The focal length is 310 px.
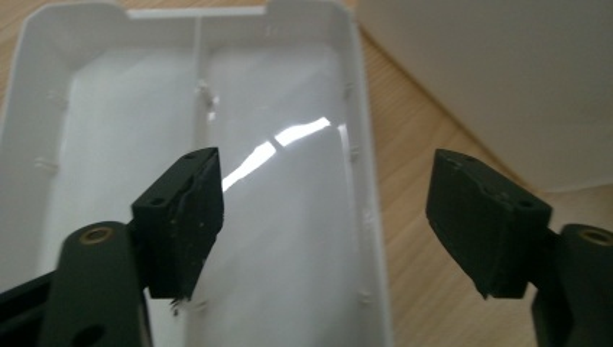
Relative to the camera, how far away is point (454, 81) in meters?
0.160

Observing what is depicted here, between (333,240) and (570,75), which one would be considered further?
(333,240)

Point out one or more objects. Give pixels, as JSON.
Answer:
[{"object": "shallow white divided tray", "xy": [220, 142]}]

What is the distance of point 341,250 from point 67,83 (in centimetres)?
18.3

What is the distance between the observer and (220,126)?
0.179 meters

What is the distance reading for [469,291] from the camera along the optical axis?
163mm

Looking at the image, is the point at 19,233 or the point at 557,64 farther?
the point at 19,233

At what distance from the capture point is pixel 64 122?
175 millimetres

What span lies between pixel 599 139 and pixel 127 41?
238 mm

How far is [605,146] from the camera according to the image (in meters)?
0.121

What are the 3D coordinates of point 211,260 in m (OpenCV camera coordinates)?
(-0.048, 0.045, 0.161)

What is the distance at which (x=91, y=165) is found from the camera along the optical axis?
0.169 m

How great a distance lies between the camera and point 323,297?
6.27 inches

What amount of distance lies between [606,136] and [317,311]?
142 millimetres

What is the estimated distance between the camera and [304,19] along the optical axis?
7.21 inches

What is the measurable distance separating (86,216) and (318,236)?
123 mm

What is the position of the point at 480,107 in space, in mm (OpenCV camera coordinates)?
(89, -33, 158)
